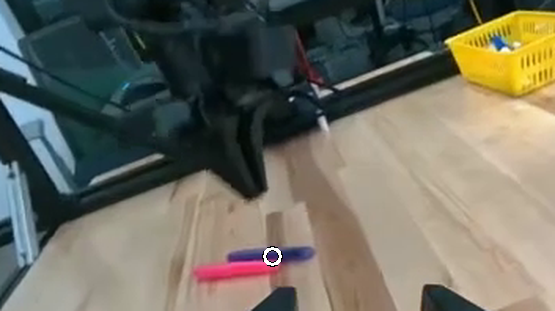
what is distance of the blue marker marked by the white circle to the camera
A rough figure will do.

456 mm.

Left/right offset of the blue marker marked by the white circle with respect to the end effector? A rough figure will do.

49 mm to the left.

